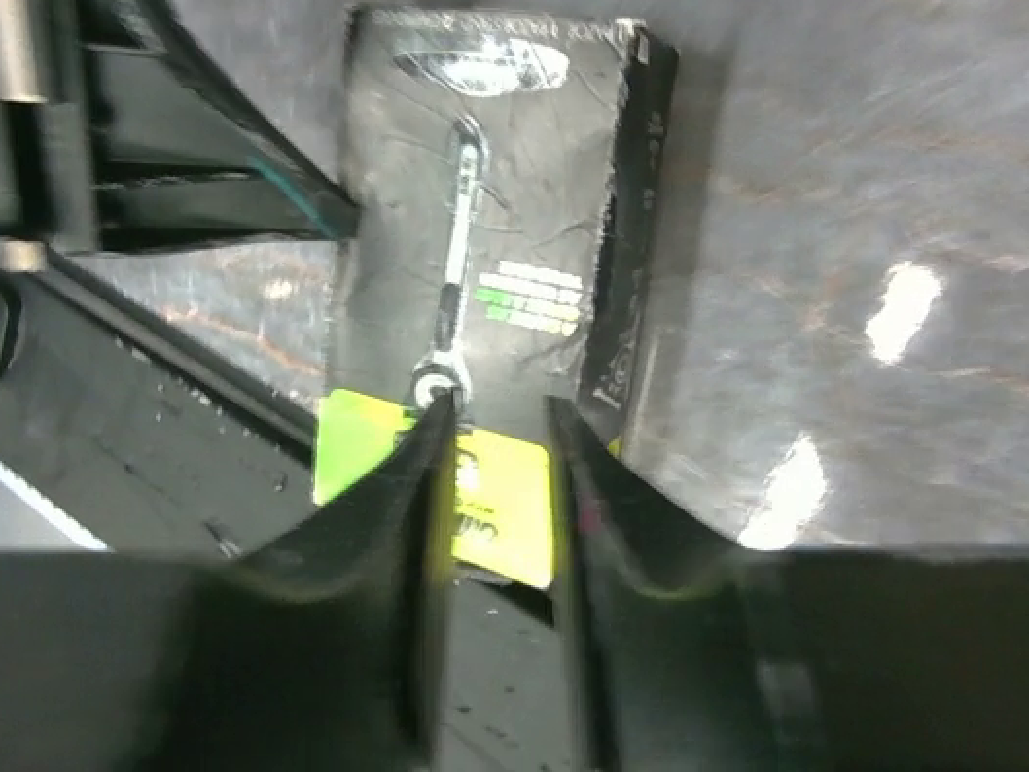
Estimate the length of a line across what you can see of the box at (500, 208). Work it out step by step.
Physical size: about 18.0 cm
Edge pixels: (473, 563), (515, 15)
Apparent size = sqrt((515 - 473)^2 + (563 - 15)^2) = 550 px
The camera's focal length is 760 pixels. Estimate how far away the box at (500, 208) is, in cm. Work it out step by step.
Distance from the camera = focal length * physical size / apparent size = 760 * 18.0 / 550 = 24.9 cm
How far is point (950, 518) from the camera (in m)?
0.249
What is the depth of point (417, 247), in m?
0.252
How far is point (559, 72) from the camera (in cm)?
22.4
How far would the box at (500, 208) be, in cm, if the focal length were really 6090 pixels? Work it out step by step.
Distance from the camera = focal length * physical size / apparent size = 6090 * 18.0 / 550 = 199.3 cm
